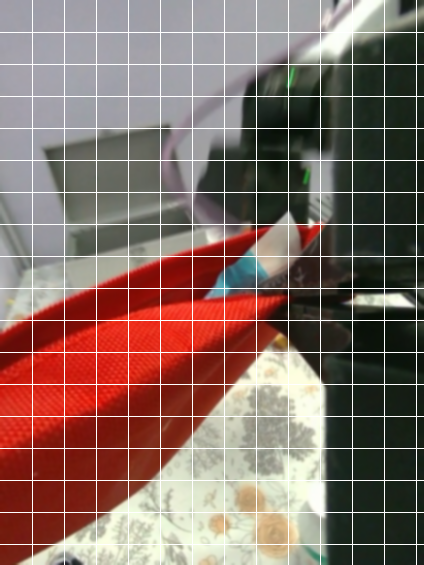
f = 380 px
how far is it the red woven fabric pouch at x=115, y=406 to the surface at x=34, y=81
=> approximately 87.3 cm
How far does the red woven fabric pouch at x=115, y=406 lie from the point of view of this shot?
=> approximately 7.7 cm
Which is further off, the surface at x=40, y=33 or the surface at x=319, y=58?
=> the surface at x=40, y=33
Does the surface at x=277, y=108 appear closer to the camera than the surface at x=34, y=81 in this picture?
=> yes
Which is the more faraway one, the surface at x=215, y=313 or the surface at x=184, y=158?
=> the surface at x=184, y=158
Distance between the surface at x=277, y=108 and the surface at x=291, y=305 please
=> approximately 27.4 cm
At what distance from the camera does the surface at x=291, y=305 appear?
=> approximately 10.4 cm
